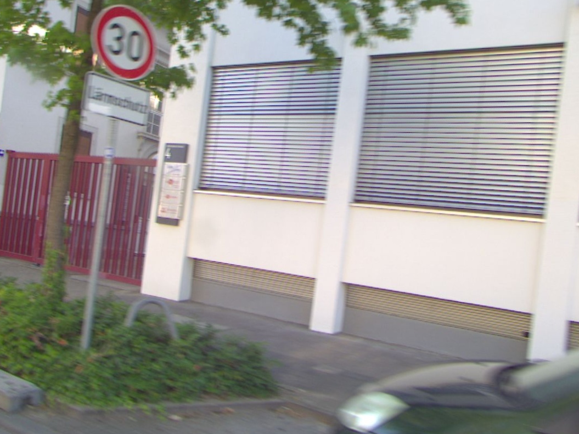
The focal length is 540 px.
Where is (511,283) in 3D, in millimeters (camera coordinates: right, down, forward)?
(2985, 876, 7399)

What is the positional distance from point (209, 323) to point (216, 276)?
1.83 m

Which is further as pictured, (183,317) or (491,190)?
(183,317)

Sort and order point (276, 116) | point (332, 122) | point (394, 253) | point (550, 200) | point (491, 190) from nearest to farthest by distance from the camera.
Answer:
point (550, 200), point (491, 190), point (394, 253), point (332, 122), point (276, 116)

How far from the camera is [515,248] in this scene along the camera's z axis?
293 inches

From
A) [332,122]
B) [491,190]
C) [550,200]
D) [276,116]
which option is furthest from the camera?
[276,116]

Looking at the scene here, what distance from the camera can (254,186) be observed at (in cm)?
964

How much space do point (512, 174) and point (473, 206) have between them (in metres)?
0.65

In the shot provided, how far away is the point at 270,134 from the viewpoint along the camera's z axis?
31.4 ft

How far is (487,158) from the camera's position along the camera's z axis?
7.79 meters

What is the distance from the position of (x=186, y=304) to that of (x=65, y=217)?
15.7ft

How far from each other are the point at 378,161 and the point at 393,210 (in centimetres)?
84

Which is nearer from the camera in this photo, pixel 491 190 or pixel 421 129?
pixel 491 190

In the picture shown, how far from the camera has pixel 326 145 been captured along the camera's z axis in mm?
9031

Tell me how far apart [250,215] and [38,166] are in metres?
7.90

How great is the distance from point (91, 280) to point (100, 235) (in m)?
1.03

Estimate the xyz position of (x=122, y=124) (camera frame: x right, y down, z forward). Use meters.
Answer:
(-1.44, -0.76, 4.62)

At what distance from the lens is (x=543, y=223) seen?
725cm

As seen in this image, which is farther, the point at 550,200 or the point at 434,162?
the point at 434,162

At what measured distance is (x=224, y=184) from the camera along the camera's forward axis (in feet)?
32.7

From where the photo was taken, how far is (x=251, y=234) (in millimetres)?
9517

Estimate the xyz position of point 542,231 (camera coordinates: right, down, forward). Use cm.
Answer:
(334, 19, 730)

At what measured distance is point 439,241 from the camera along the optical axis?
796 cm
